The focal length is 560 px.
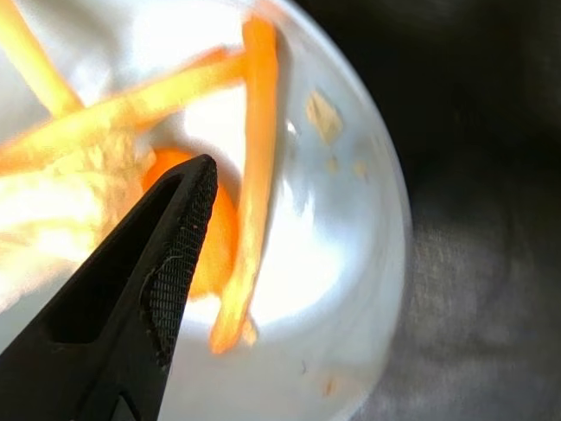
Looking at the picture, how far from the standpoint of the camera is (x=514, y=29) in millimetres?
125

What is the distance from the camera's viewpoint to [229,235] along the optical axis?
159 millimetres

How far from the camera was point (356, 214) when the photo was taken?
5.78 inches

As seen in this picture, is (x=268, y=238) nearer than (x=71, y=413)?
No

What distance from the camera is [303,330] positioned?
15.6cm

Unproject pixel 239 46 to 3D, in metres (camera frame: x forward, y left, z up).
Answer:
(0.143, 0.010, 0.042)

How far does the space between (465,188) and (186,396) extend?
93 millimetres

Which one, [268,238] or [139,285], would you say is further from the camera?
[268,238]

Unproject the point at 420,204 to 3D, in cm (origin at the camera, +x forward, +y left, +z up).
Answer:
(14.4, -3.7, 0.2)

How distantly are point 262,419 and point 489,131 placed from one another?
9.1 centimetres

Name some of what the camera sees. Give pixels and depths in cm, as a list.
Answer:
- dish (310, 246): 15.6 cm
- scraps (78, 133): 13.7 cm

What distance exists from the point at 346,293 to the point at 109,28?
0.09m

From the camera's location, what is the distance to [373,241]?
139mm

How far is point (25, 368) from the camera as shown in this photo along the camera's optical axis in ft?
0.25

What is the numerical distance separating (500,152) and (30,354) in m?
0.11

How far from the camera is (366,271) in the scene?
0.466 ft

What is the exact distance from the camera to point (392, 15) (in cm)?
13.3
